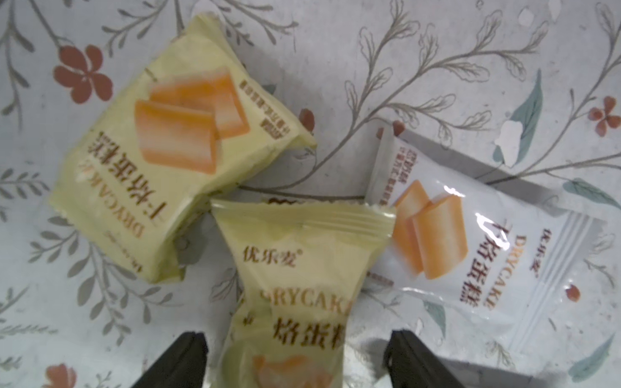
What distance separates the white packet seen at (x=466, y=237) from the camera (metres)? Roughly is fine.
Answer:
0.10 metres
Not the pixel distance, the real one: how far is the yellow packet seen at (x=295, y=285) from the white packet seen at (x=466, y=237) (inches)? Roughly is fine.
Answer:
2 inches
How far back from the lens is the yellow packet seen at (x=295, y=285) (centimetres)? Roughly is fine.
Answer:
8 centimetres
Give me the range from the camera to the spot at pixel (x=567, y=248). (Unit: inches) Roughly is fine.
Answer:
4 inches
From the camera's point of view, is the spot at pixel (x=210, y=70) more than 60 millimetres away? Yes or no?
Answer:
Yes
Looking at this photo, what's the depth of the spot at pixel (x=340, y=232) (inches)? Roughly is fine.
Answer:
3 inches
